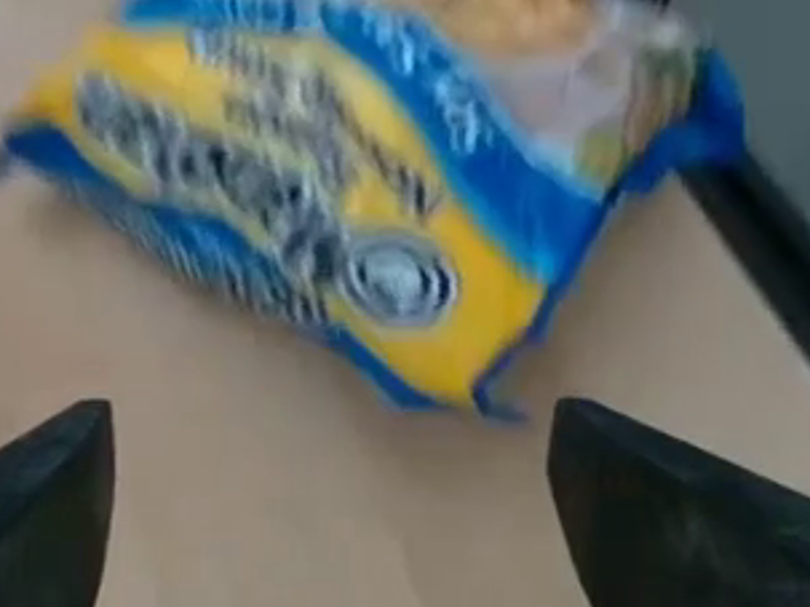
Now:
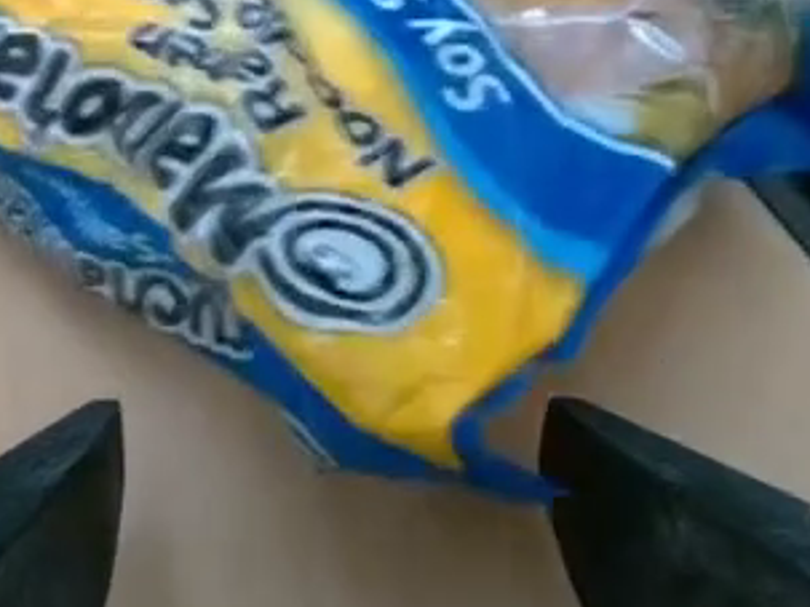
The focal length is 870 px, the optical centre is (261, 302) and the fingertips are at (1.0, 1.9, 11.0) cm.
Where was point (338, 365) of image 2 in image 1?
[397, 350]
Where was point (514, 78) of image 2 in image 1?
[496, 127]
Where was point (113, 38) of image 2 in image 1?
[209, 107]
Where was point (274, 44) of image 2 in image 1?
[326, 105]
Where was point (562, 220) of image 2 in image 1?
[532, 240]
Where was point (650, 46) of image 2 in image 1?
[589, 93]
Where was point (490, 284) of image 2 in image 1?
[488, 289]
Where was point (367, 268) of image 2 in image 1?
[410, 282]
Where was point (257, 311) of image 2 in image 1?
[343, 314]
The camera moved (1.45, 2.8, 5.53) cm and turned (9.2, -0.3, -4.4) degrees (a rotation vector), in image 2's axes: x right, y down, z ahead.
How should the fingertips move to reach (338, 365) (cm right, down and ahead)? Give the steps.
Same point in image 1: (397, 350)
Lens distortion: small
With the camera's turn undone = (397, 350) rotated by (-9.2, 0.3, 4.4) degrees = (395, 503)
Disparity in y = 503 − 365 = 138 px
Pixels from centre = 503 − 302 = 201 px
Depth = (focal length × move down − pixels from centre × move ahead) ÷ disparity = (870 × 2.8 − 201 × 5.53) ÷ 138 = (2436 − 1111.53) ÷ 138 = 1324.47 ÷ 138 = 9.6 cm
Right of the camera = (x − centre x) × depth ÷ focal length = (338 − 261) × 9.6 ÷ 870 = 0.8 cm
Down from the camera = (y − centre y) × depth ÷ focal length = (365 − 302) × 9.6 ÷ 870 = 0.7 cm
From the fingertips = (right, down, depth) − fingertips = (0.8, 0.7, 9.6) − (1.0, 1.9, 11.0) = (-0.2, -1.2, -1.4) cm
Is that point where the fingertips would close? maybe
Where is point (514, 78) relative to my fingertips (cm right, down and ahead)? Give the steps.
Same point in image 1: (496, 127)
Lens distortion: small
With the camera's turn undone = (496, 127) rotated by (-9.2, 0.3, 4.4) degrees = (504, 287)
Disparity in y = 287 − 78 = 209 px
Pixels from centre = 287 − 302 = -15 px
Depth = (focal length × move down − pixels from centre × move ahead) ÷ disparity = (870 × 2.8 − (-15) × 5.53) ÷ 209 = (2436 − (-82.95)) ÷ 209 = 2518.95 ÷ 209 = 12.1 cm
Right of the camera = (x − centre x) × depth ÷ focal length = (514 − 261) × 12.1 ÷ 870 = 3.5 cm
Down from the camera = (y − centre y) × depth ÷ focal length = (78 − 302) × 12.1 ÷ 870 = -3.1 cm
From the fingertips = (right, down, depth) − fingertips = (3.5, -3.1, 12.1) − (1.0, 1.9, 11.0) = (2.5, -5.0, 1.1) cm
Is that point where the fingertips would close? no
